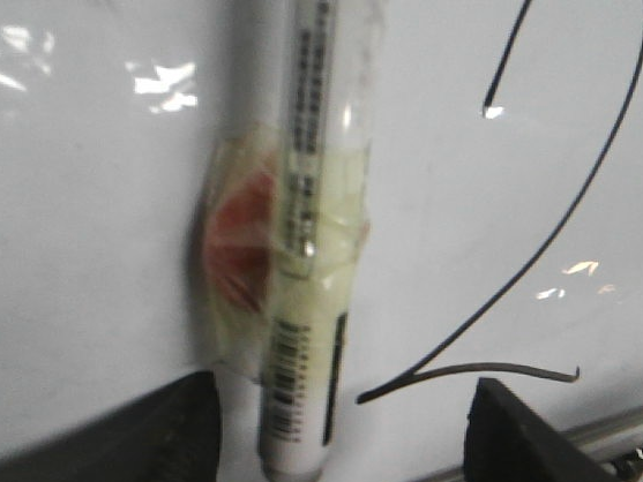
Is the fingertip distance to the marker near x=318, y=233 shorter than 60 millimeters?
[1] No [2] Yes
[2]
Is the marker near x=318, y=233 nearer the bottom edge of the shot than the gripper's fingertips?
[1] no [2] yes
[1]
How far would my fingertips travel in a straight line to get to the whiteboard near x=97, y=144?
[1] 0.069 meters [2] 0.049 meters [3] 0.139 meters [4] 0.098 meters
[1]
